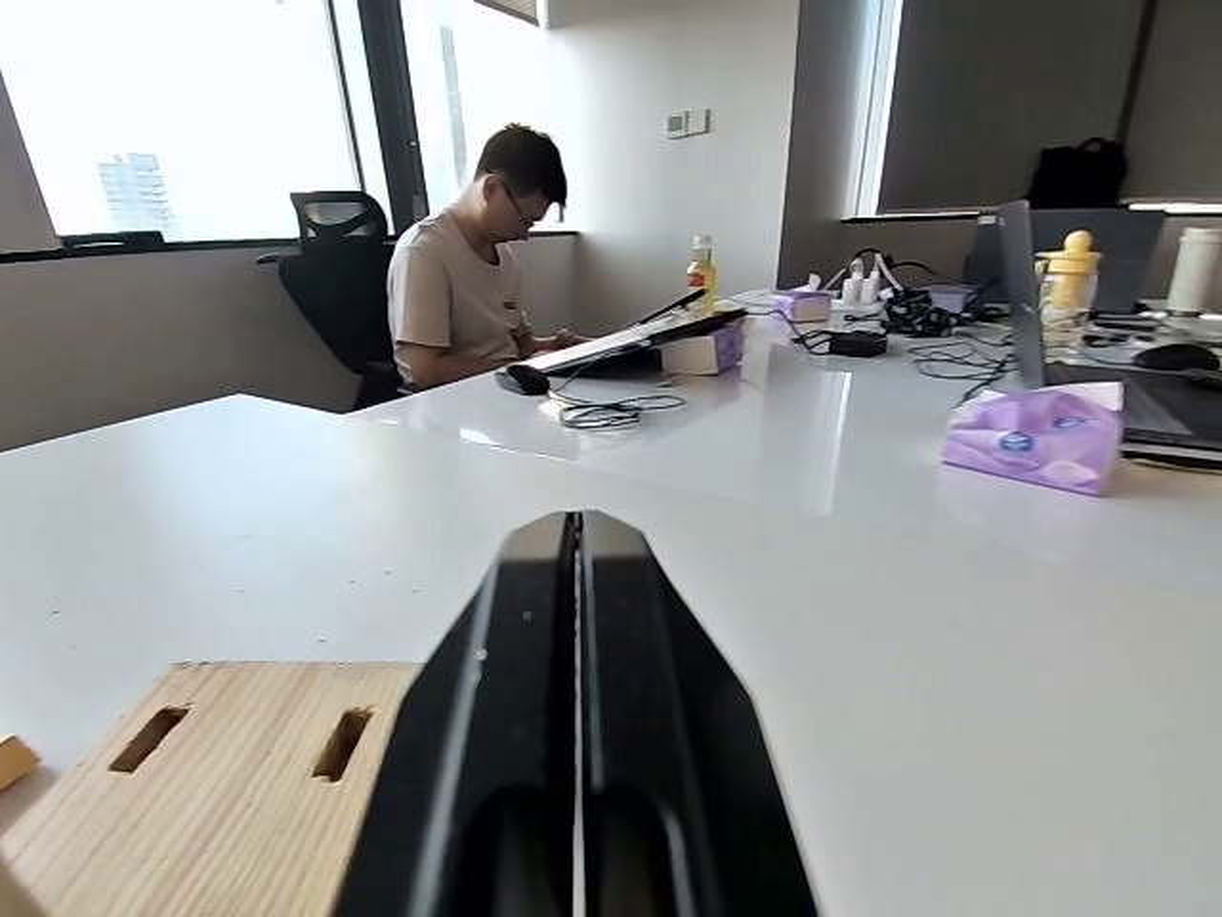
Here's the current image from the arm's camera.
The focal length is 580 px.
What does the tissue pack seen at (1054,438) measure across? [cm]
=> 7.6 cm.
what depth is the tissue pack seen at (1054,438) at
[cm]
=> 47.2 cm.
